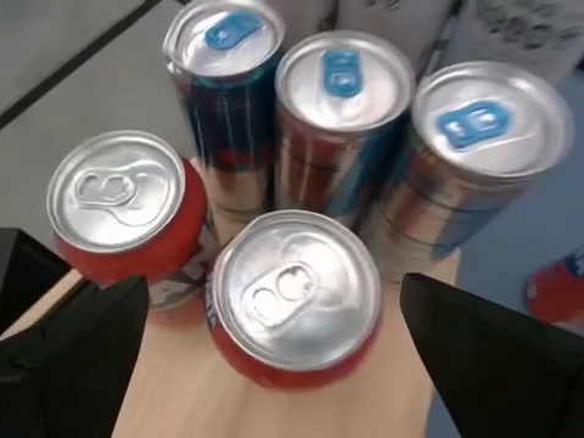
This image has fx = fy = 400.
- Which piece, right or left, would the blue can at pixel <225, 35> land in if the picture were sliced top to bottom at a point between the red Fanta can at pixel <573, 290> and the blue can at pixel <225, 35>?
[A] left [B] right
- [A]
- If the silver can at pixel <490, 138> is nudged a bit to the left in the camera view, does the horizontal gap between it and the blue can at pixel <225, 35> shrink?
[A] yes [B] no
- [A]
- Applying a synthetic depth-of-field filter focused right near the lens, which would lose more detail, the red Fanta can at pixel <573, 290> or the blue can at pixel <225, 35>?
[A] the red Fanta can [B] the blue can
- [A]
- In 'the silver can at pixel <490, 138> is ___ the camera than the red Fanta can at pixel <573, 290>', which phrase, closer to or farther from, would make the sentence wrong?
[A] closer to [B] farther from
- [B]
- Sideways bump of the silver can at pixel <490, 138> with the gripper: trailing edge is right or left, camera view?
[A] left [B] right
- [A]
